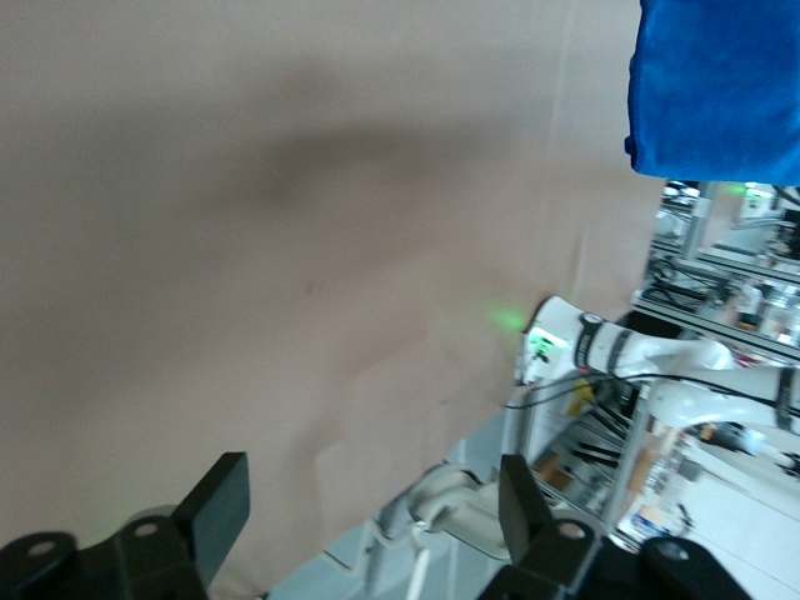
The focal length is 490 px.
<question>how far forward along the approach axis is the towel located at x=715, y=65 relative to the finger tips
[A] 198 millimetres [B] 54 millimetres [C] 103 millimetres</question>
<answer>[A] 198 millimetres</answer>
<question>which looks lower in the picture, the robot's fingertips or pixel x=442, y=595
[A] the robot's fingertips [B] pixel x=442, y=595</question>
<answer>[B] pixel x=442, y=595</answer>
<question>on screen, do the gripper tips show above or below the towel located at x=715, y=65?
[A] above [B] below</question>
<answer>[B] below</answer>
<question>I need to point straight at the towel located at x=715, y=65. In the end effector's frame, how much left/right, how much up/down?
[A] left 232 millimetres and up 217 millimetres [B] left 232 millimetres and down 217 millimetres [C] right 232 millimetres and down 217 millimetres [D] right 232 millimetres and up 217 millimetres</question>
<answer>[D] right 232 millimetres and up 217 millimetres</answer>
